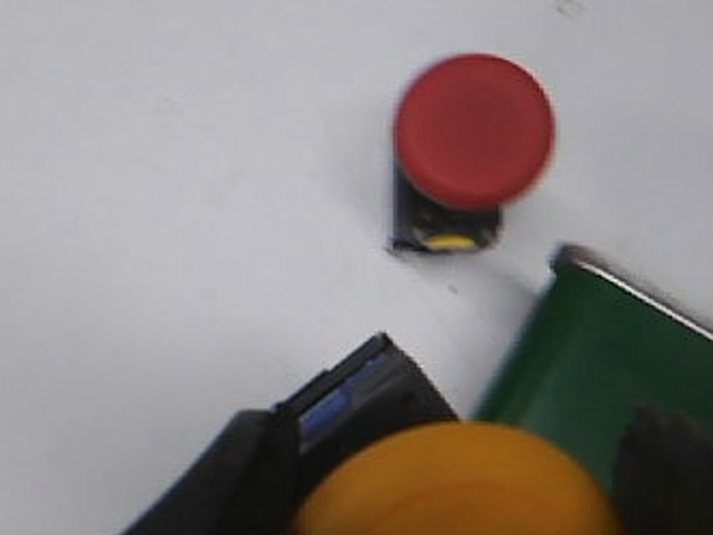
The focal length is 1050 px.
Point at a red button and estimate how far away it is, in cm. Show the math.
Position in the image: (473, 119)
Endpoints: (404, 96), (544, 167)
Span in the image = sqrt((544 - 404)^2 + (167 - 96)^2) = 157 px
True span: about 3.6 cm
Distance = focal length * true span / span in the image = 1050 * 3.6 / 157 = 24.1 cm
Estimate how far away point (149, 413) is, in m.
0.29
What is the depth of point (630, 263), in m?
0.32
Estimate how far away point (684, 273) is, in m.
0.32
